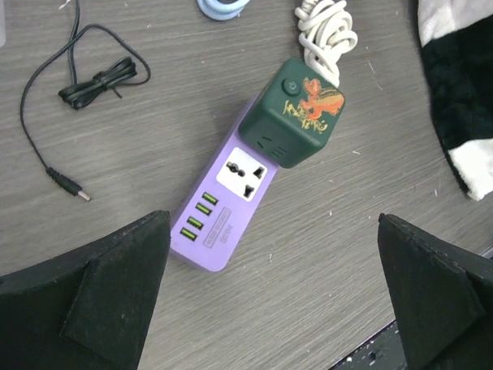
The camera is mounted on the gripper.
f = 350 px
Query: If y coordinates were measured upward from the bottom edge of the photo, which of the plug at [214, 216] or the dark green socket cube at [290, 120] would have the smaller y? Answer in JSON.
Result: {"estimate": "the plug"}
Query: If a box is put right beside the dark green socket cube at [290, 120] on its left-hand side in the picture, is it horizontally closer to the plug than the dark green socket cube at [290, 120] is? Answer in JSON.
Result: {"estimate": "yes"}
Query: To widen the gap between the plug and the dark green socket cube at [290, 120] by moving only the dark green socket cube at [290, 120], should it be shoved left or right in the image? Answer in JSON.
Result: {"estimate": "right"}
Query: If the gripper ignored the item closer to the image's top edge, which of the plug or the dark green socket cube at [290, 120] would it pick? Answer in JSON.
Result: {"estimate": "the plug"}
